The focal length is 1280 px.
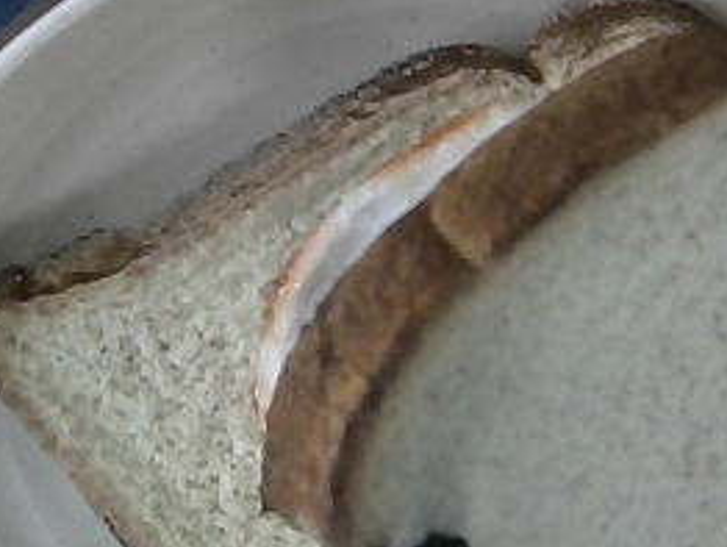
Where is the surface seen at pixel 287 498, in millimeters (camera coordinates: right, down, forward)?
(-10, 28, 163)

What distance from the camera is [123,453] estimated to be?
0.217m

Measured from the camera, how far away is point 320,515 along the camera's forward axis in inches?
6.27

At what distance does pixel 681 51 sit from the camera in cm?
17.6

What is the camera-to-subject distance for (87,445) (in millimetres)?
215

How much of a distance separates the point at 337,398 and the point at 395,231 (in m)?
0.025

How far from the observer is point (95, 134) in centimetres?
20.0

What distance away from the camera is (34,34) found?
0.575 feet

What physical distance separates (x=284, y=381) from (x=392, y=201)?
36 mm

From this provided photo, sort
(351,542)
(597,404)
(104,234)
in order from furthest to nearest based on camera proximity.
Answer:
1. (104,234)
2. (597,404)
3. (351,542)

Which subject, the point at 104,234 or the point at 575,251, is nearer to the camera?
the point at 575,251

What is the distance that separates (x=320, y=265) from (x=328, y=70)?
0.104 feet

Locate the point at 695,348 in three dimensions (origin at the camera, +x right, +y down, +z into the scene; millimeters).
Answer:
(48, 11, 188)

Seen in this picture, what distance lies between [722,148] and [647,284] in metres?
0.021

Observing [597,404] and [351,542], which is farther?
[597,404]

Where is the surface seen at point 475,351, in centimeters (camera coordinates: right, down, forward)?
(1.4, 1.0, 16.4)

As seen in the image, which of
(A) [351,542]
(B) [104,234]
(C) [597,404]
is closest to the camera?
(A) [351,542]

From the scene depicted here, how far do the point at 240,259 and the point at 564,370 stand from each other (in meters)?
0.057

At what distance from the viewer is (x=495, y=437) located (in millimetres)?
172

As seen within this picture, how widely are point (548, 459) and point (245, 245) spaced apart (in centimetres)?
5.7

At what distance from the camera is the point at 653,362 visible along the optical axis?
0.606 feet

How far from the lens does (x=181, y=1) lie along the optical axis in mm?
184

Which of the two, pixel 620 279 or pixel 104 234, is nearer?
pixel 620 279
